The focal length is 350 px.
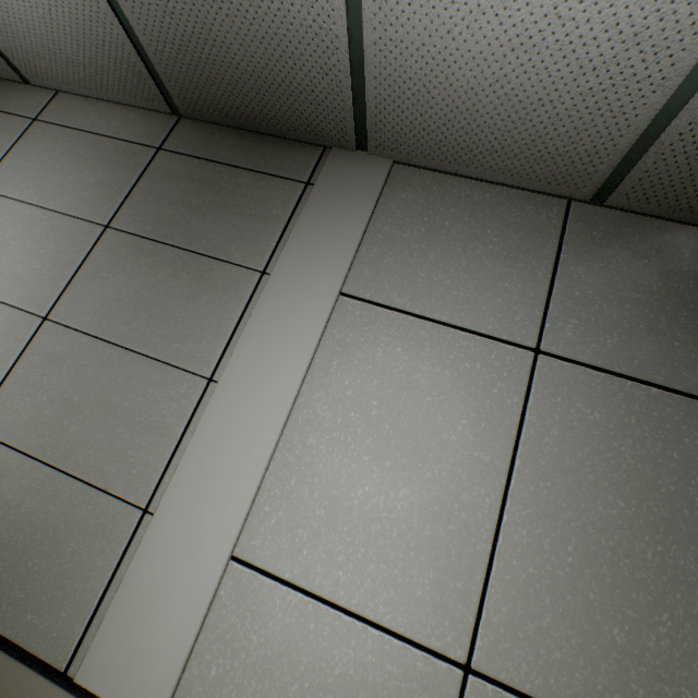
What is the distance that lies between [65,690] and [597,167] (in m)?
2.41

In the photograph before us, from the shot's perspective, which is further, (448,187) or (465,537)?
(448,187)

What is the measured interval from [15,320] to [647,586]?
2.48 metres

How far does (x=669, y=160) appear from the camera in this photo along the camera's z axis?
1173mm

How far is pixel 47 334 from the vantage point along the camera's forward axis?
146 centimetres

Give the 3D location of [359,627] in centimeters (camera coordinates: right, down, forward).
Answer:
(3, 83, 104)

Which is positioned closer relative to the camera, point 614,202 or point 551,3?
point 551,3

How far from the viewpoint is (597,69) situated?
3.34 ft

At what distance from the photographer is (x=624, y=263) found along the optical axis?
4.41 ft

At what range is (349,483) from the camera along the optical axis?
3.85 feet

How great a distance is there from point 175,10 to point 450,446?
188cm

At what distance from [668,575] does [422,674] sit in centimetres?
77

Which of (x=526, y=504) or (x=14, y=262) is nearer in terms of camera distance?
(x=526, y=504)

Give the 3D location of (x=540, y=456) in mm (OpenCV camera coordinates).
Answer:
(631, 354, 1150)

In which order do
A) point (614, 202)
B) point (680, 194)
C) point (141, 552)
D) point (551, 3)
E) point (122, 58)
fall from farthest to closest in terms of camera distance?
point (122, 58)
point (614, 202)
point (680, 194)
point (141, 552)
point (551, 3)

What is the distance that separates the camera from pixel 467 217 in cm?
147

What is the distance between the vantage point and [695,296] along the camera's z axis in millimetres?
1280

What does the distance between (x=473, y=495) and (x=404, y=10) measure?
4.97 ft

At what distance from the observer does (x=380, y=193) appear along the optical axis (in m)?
1.52

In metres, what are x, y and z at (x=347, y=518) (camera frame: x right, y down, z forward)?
(-0.01, 0.55, 1.14)

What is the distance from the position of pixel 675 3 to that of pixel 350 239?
3.49 feet

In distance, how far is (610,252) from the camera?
1365 mm

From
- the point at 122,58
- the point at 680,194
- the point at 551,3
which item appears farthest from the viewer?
the point at 122,58
